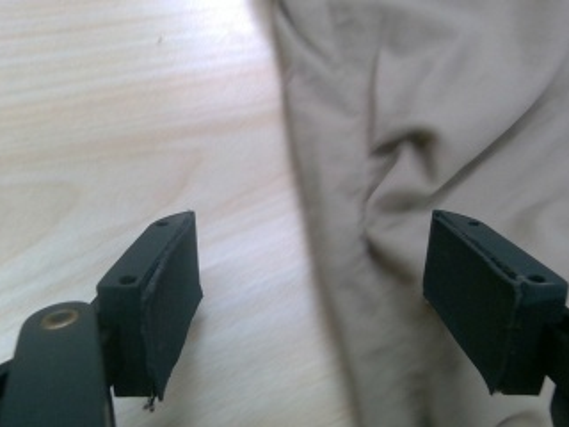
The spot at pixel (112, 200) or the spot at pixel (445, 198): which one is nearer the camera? the spot at pixel (112, 200)
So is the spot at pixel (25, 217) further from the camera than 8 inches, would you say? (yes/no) no
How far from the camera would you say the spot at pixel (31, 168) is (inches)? 5.1 inches
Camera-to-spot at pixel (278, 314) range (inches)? 4.8 inches
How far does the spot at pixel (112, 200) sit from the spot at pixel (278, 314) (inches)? 2.7 inches
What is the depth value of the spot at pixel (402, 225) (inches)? 5.3 inches
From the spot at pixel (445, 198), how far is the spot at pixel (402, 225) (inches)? 1.2 inches
